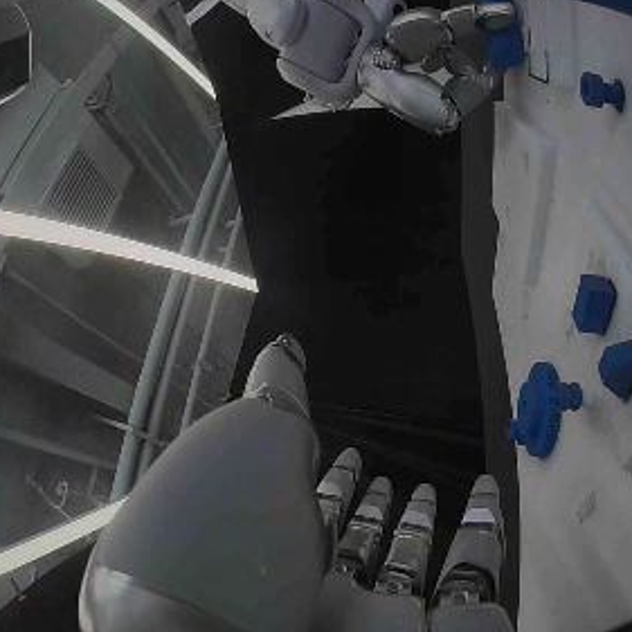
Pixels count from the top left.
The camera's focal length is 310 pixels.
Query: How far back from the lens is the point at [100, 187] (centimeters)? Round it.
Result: 194 centimeters.
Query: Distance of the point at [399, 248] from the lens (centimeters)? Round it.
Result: 140 centimeters.
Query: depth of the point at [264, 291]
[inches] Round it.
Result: 71 inches.
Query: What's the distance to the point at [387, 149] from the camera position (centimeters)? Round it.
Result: 119 centimeters.
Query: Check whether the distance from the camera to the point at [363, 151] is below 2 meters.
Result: Yes.
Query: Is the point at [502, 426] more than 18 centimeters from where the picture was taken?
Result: Yes.
